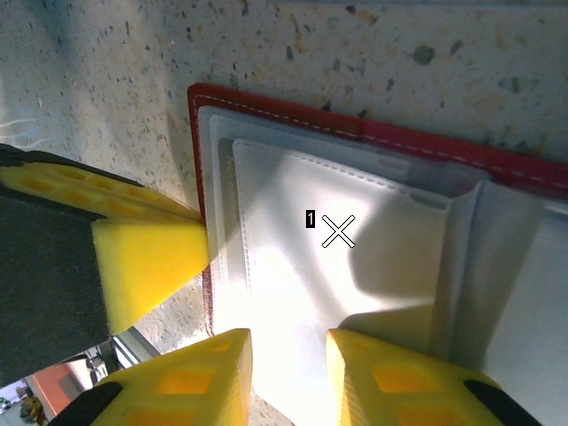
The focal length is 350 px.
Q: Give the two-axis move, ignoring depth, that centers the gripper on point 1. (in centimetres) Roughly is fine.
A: right by 1 centimetre / up by 3 centimetres
